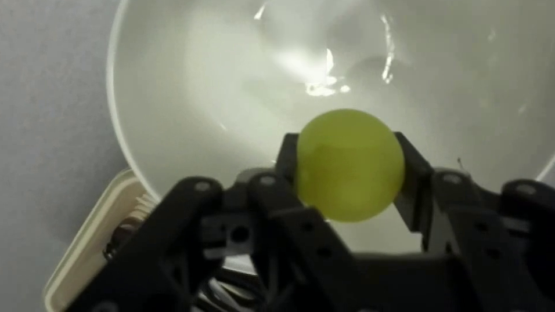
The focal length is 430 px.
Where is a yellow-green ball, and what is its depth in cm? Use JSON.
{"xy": [350, 178], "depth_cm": 14.4}
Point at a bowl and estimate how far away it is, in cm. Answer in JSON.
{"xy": [212, 62], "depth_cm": 20.9}
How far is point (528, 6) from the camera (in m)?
0.159
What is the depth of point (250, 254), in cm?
12.4
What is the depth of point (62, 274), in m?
0.248
